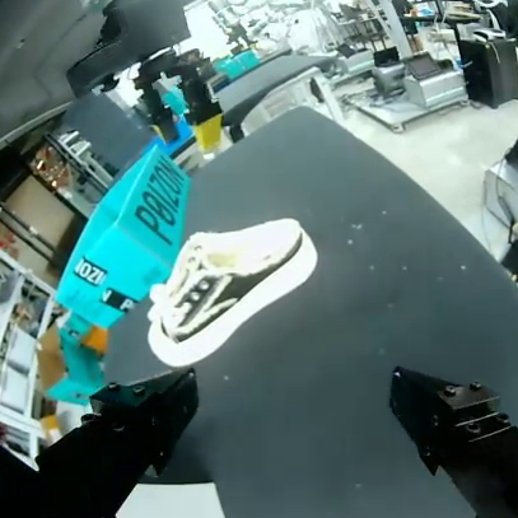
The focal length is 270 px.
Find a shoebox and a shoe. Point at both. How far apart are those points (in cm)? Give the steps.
Shoebox: pixel (127, 246), depth ≈ 39.9 cm
Shoe: pixel (227, 275), depth ≈ 26.8 cm
Gap across the image ≈ 22.4 cm
Depth gap = 39.9 − 26.8 = 13.1 cm
Total distance = √(gap across the image² + depth gap²) = √(22.4² + 13.1²) = 25.9 cm
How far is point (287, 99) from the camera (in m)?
2.530
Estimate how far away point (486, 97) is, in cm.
125.4
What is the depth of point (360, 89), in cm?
220.8
